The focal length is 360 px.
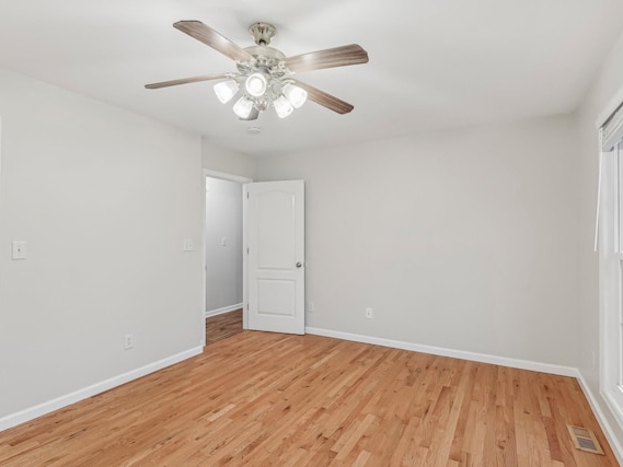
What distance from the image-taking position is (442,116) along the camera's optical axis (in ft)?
11.3

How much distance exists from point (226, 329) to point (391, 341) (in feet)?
7.33

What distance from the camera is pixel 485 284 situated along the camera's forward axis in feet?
12.3

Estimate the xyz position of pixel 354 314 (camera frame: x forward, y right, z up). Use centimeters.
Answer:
(447, 52, -100)

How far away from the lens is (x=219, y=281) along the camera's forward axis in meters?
6.00

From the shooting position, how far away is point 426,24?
1.94 meters

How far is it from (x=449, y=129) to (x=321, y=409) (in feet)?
9.94

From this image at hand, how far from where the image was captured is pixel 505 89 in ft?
9.25

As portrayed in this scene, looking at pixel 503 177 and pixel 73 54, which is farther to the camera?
pixel 503 177

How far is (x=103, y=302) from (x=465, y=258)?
11.4 feet

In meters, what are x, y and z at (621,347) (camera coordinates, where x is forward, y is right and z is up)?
(2.34, 1.96, -0.72)

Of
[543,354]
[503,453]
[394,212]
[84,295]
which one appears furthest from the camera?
[394,212]

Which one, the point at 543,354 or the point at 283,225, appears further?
the point at 283,225

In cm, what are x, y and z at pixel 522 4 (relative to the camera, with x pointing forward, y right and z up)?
(179, 103, 111)

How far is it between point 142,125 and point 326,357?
296 centimetres

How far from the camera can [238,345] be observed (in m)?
4.27

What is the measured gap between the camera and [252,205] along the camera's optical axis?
4967 millimetres

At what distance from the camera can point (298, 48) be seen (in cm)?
217

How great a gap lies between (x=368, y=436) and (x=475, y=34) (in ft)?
8.23

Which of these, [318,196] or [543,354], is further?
[318,196]

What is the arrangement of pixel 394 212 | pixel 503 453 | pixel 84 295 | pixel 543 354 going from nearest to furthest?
pixel 503 453 < pixel 84 295 < pixel 543 354 < pixel 394 212

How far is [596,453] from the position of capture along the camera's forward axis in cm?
220

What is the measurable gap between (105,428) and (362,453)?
171cm
